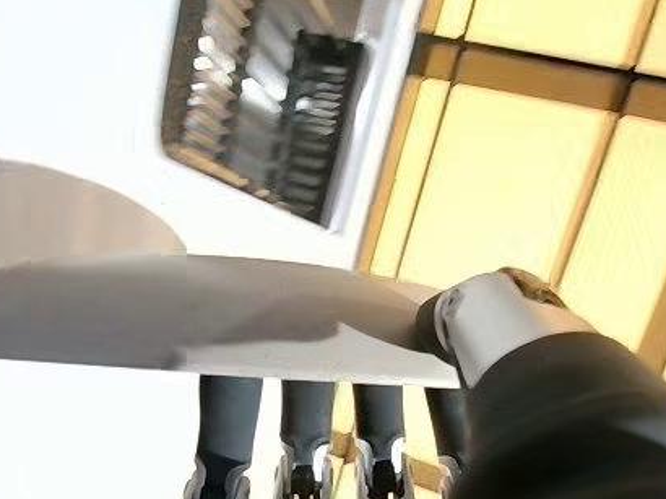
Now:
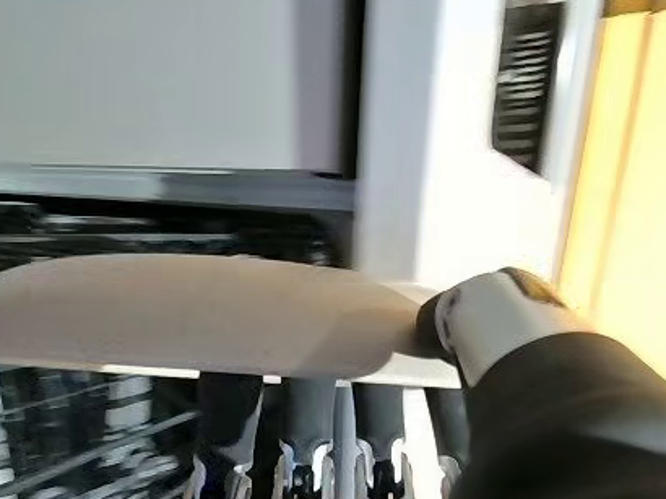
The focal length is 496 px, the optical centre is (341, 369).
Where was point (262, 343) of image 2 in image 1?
moved
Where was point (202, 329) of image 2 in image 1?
moved
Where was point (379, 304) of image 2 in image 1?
moved
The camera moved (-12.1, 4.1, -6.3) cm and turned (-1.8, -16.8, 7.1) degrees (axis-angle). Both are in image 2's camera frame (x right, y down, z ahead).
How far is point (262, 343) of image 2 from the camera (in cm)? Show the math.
Match in image 1: it moved, so can't triangulate
Depth by eye ≈ 10.5 cm
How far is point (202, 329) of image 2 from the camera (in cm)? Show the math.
Match in image 1: it moved, so can't triangulate
Depth by eye ≈ 10.5 cm
